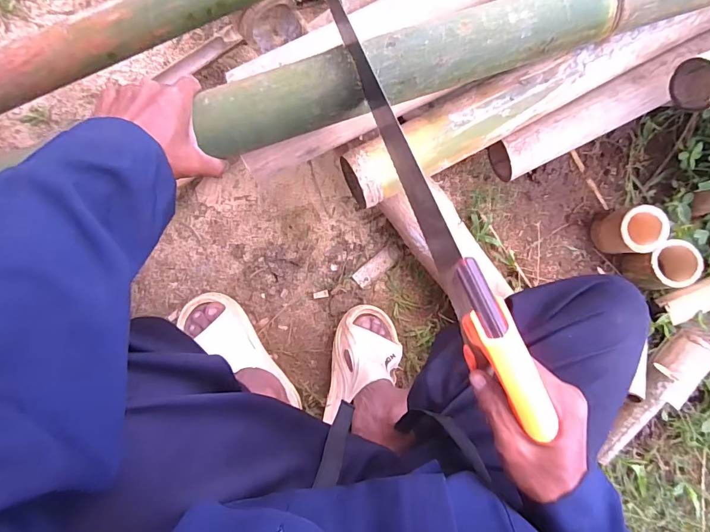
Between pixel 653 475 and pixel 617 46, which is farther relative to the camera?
pixel 653 475

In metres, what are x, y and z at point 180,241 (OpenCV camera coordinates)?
(-0.292, -0.041, 0.708)

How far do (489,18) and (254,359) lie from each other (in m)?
0.559

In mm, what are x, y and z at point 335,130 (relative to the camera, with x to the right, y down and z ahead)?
(-24, -166, 507)

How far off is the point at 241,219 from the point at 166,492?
1.562ft

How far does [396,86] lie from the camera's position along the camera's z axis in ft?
1.428

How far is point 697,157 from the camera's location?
69.0cm

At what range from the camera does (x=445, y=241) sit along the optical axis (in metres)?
0.343

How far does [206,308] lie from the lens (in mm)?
677

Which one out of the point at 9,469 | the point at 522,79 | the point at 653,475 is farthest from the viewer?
the point at 653,475

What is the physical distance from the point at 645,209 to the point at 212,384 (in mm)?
696

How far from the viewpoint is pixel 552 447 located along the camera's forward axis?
0.969 feet

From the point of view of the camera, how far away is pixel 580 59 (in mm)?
514

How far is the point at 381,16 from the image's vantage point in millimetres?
571

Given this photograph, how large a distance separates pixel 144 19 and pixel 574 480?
654 mm

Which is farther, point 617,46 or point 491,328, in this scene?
point 617,46

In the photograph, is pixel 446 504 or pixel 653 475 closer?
pixel 446 504

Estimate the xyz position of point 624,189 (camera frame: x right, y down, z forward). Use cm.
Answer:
(49.9, -14.2, 73.5)

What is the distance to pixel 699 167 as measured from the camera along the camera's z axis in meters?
0.717

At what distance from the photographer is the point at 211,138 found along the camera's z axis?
42.1 cm

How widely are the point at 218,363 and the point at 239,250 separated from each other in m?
0.299

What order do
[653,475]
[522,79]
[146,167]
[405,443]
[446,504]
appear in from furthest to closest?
[653,475] > [405,443] > [522,79] > [146,167] > [446,504]

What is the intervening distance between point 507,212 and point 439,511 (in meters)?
0.582
